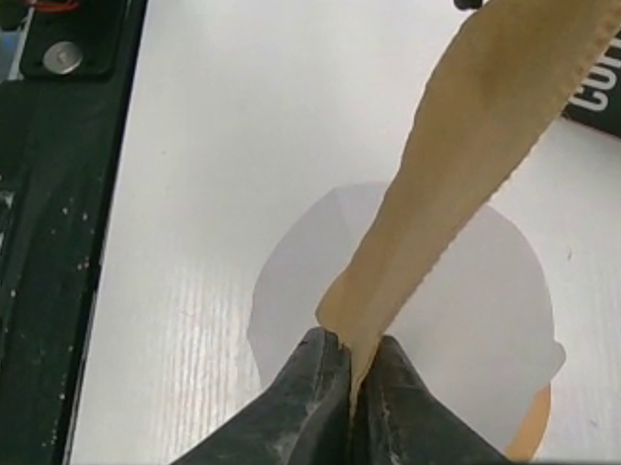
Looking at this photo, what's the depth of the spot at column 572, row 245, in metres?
It's roughly 0.465 metres from the lens.
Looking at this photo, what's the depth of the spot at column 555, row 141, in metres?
It's roughly 0.502 metres from the lens.
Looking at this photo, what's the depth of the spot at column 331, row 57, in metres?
It's roughly 0.555 metres from the lens.
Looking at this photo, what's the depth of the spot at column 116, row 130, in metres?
It's roughly 0.541 metres from the lens.
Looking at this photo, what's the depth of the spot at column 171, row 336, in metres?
It's roughly 0.464 metres from the lens.
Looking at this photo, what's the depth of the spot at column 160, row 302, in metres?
It's roughly 0.476 metres from the lens.
